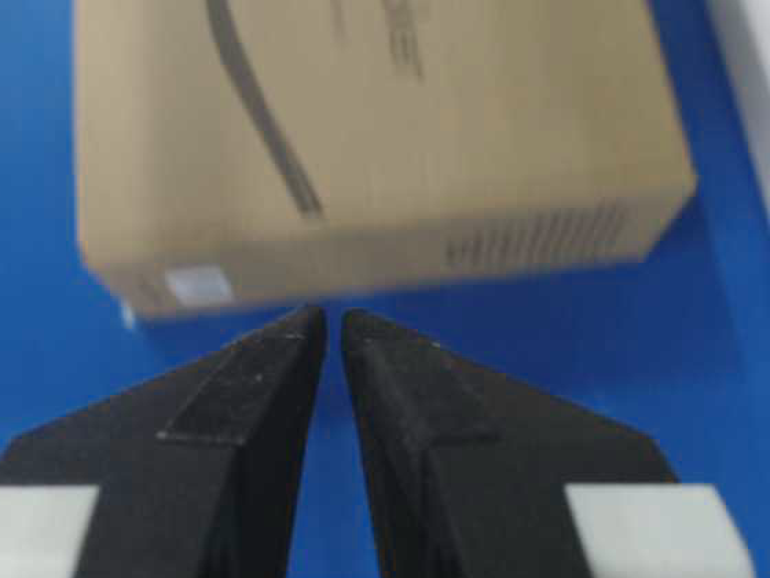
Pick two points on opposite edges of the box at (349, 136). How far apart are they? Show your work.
Actual size ≈ 20.5 cm
Endpoints: (76, 136), (684, 136)
Apparent size = 684 − 76 = 608 px
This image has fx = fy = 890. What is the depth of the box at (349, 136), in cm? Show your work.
Depth = focal length × actual size / apparent size = 890 × 20.5 / 608 = 30.0 cm
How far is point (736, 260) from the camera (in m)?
0.348
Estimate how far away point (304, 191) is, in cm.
29.8
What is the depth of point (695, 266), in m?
0.349
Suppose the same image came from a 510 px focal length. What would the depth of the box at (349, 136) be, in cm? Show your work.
Depth = focal length × actual size / apparent size = 510 × 20.5 / 608 = 17.2 cm
